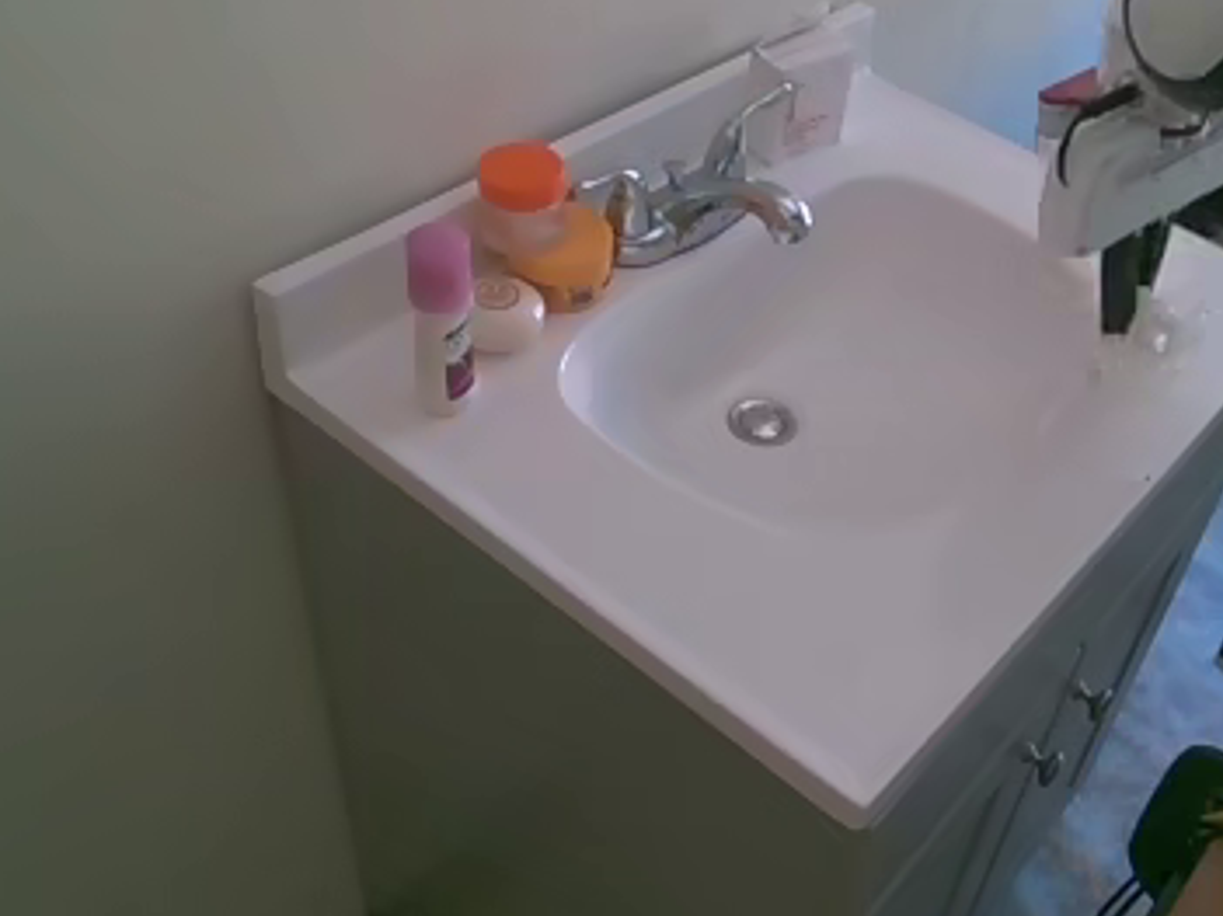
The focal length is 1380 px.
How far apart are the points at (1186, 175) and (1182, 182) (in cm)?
0.5
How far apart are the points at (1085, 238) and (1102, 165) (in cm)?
4.7
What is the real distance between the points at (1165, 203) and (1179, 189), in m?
0.016
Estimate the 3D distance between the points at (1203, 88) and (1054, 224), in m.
0.162
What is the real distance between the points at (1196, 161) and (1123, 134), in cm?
9.9
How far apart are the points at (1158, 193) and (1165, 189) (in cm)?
0.8
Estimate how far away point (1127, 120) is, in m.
0.850
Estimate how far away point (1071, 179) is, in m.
0.836
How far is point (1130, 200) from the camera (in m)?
0.868
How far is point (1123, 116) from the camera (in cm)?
84.7
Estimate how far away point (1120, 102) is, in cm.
83.5
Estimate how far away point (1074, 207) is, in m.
0.840
